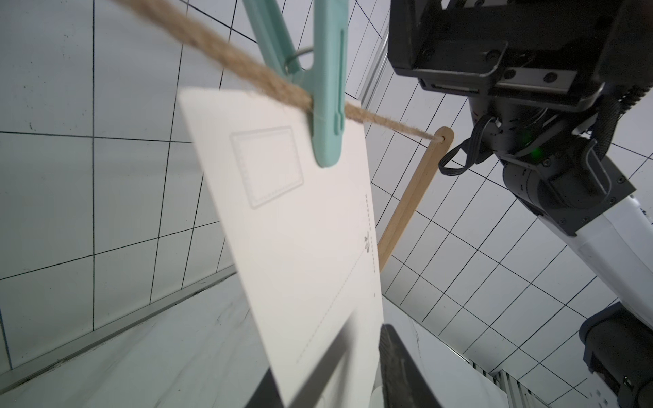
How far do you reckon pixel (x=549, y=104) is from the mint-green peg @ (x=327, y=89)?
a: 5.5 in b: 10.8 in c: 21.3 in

a

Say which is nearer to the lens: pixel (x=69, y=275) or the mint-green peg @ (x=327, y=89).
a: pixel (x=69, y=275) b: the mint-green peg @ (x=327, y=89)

b

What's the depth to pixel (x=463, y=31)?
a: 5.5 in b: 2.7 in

a

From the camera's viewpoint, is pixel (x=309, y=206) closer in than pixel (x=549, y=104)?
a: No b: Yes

b

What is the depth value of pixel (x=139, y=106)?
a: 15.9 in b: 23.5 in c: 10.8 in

c

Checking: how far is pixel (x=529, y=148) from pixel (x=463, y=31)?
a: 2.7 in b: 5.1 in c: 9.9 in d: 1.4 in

b

